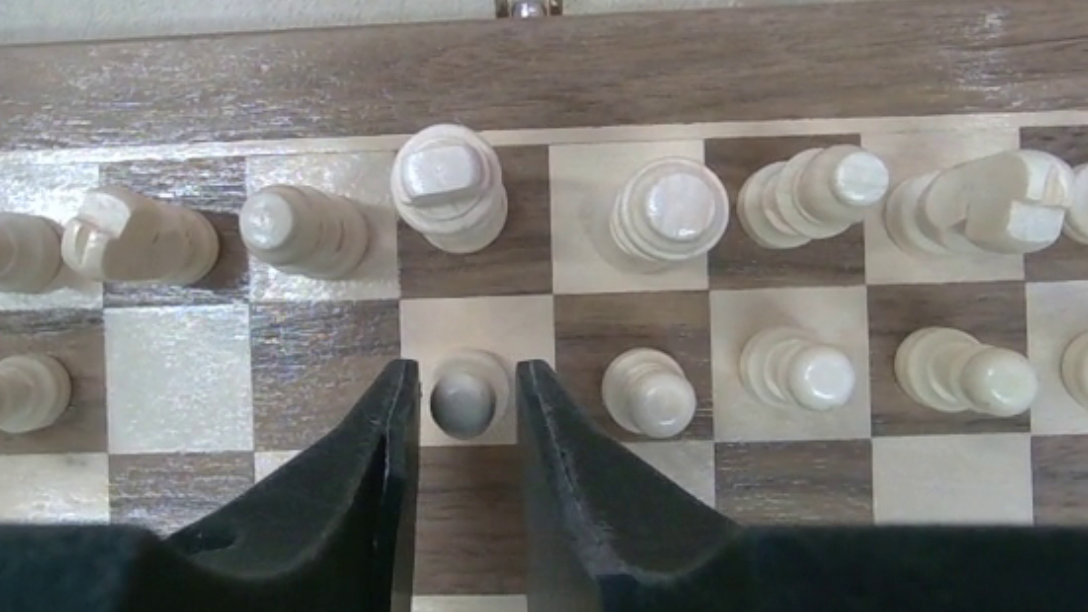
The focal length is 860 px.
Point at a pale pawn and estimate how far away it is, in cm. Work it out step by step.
Location: (956, 374)
Opposite edges: (897, 353), (1034, 399)
Size in the image = sqrt((1034 - 897)^2 + (399 - 353)^2) = 145 px
Actual size: about 2.6 cm
Depth = focal length * actual size / size in the image = 860 * 2.6 / 145 = 15.4 cm
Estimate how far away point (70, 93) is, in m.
0.175
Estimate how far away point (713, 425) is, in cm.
16.9
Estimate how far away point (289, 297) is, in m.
0.173
